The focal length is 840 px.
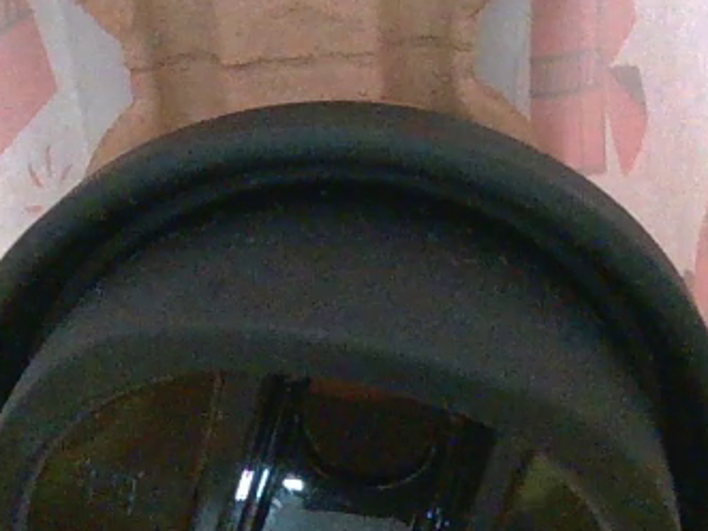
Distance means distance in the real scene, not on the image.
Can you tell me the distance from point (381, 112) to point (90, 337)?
33 millimetres

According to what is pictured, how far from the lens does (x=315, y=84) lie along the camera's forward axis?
165 millimetres

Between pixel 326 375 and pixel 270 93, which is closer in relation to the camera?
pixel 326 375

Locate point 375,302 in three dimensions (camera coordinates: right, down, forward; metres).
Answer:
(0.002, 0.003, 0.066)

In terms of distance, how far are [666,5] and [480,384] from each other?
0.082m

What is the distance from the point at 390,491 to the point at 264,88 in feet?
0.357

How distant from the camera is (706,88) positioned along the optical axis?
0.368 feet

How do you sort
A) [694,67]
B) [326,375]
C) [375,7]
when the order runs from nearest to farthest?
[326,375] < [694,67] < [375,7]

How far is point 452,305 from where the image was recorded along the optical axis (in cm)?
6.8

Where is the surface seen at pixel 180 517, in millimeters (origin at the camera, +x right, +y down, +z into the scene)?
(-16, 23, 76)

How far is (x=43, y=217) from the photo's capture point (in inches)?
3.12

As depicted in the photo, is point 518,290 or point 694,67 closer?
point 518,290

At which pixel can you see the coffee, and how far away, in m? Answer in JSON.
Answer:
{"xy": [339, 489], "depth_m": 0.076}

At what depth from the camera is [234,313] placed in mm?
64

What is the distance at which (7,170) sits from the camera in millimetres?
185

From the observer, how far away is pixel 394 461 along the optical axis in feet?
0.245

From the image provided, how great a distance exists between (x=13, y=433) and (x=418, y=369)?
3.5 cm

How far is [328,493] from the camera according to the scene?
7.6cm
